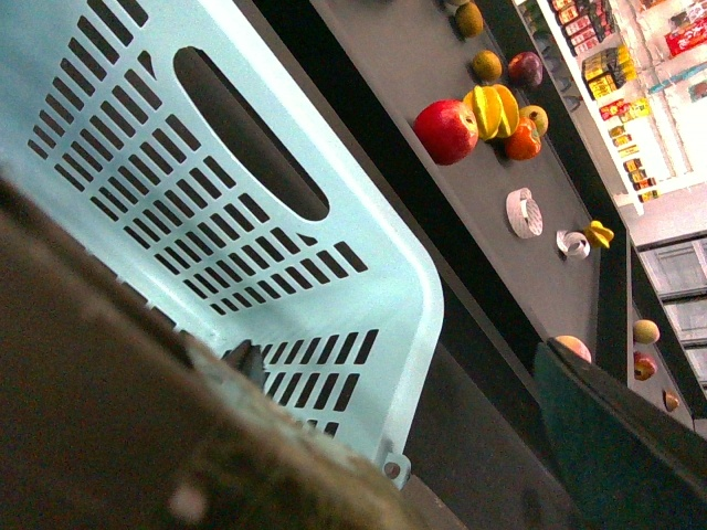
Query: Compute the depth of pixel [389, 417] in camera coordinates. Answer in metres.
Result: About 0.207 metres from the camera.
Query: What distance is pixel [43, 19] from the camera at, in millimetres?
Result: It's 210 millimetres away.
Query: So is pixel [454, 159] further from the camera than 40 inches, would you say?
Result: No
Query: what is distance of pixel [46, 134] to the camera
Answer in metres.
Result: 0.267 metres.
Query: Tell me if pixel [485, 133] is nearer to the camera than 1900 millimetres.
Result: Yes
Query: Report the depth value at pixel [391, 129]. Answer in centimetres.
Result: 51.7 centimetres from the camera.
